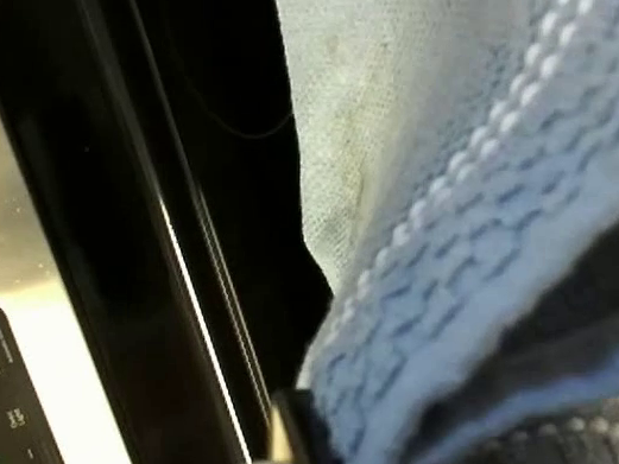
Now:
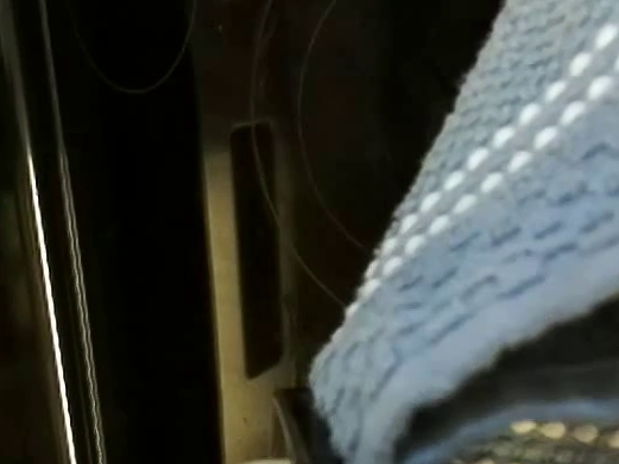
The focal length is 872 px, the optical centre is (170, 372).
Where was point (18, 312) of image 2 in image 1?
[186, 386]
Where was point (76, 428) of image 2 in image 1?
out of view
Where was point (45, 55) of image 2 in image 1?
[164, 112]
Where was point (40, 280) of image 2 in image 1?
[203, 348]
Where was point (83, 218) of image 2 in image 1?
[236, 275]
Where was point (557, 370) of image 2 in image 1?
moved
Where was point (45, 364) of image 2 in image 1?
[224, 435]
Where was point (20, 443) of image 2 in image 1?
out of view
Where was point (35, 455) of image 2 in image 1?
out of view
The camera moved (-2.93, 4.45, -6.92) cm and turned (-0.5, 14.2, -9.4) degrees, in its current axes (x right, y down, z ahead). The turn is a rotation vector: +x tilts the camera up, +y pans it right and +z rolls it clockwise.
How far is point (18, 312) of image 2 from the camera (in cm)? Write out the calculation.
In image 1: (186, 386)
Lens distortion: small
Corrected for the turn = (186, 386) rotated by (0.5, -14.2, 9.4) degrees = (-35, 363)
Shift in x = -35 - 18 = -53 px
Pixels from centre = -35 - 170 = -205 px
Depth = (focal length * move right - pixels from centre * move ahead) / shift = (872 * (-2.93) - (-205) * (-6.92)) / (-53) = (-2554.96 - 1418.6) / (-53) = -3973.56 / (-53) = 75.0 cm
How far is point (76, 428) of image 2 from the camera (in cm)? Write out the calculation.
In image 1: out of view, so can't triangulate
Estimated depth ≈ 78.9 cm
